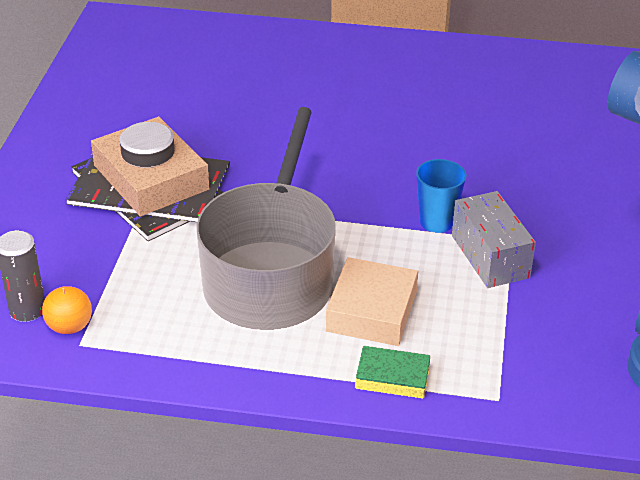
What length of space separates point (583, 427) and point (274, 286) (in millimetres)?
459

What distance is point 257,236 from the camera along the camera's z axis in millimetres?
1918

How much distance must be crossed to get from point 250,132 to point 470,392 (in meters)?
0.69

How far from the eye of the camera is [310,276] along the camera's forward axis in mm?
1747

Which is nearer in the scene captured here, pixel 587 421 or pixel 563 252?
pixel 587 421

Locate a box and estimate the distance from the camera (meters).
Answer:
(372, 301), 1.768 meters

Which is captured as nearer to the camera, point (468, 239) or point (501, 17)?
point (468, 239)

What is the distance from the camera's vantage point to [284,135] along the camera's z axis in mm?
2153

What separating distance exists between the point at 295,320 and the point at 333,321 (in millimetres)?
58

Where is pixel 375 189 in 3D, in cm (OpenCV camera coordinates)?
(9.1, -8.3, 203.9)

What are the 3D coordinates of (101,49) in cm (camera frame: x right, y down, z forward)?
(-41.6, -36.2, 236.3)

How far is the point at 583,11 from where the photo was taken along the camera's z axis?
420.9 centimetres

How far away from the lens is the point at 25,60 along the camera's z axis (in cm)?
394.1

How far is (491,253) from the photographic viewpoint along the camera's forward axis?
5.943ft

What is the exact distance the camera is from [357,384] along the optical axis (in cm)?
169.0

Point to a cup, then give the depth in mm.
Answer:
[439,193], 1891 mm

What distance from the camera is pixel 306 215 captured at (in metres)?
1.87

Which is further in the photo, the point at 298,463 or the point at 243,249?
the point at 298,463

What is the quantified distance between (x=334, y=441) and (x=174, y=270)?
0.99 metres
